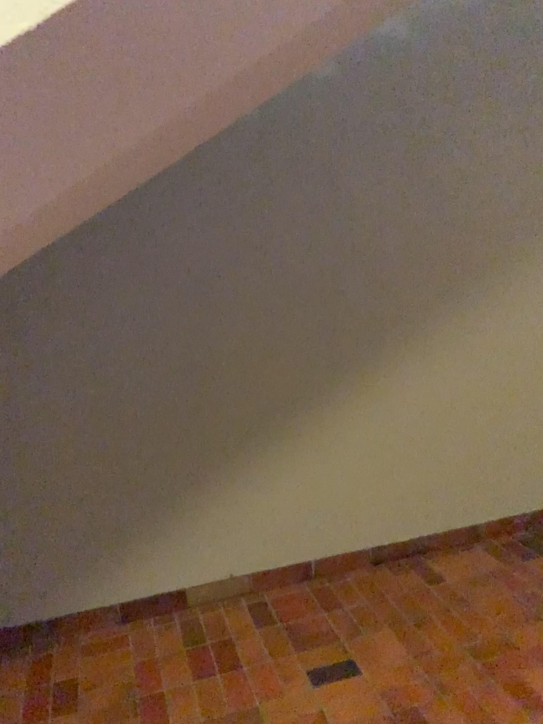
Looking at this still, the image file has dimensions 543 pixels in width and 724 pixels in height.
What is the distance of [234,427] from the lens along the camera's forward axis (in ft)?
8.89

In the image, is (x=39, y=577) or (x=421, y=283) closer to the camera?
(x=39, y=577)

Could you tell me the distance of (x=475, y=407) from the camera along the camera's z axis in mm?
3031

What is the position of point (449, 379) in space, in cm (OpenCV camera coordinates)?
(88, 12, 297)

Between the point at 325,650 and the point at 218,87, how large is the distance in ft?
6.90

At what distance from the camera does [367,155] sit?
8.77 feet

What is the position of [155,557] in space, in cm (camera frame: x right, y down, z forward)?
(-51, 91, 271)

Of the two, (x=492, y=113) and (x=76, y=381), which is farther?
(x=492, y=113)

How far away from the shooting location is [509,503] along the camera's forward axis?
3201 mm

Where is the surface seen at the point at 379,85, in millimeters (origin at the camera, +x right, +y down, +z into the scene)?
(470, -1165, 2621)

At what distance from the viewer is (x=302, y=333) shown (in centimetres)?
273

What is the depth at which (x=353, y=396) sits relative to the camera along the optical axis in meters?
2.85

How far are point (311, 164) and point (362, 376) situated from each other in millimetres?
985

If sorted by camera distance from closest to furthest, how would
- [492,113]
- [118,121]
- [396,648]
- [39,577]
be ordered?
[118,121], [396,648], [39,577], [492,113]

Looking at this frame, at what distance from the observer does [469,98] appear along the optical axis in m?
2.76

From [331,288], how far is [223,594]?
1.48 m

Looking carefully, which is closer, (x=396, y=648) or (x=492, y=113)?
(x=396, y=648)

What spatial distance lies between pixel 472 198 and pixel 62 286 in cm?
189

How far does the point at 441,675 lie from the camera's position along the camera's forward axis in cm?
221

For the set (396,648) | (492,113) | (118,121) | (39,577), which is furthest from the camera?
(492,113)

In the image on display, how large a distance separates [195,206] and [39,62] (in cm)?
171

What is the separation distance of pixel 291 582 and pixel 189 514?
1.93 ft

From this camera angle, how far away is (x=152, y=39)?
911 mm
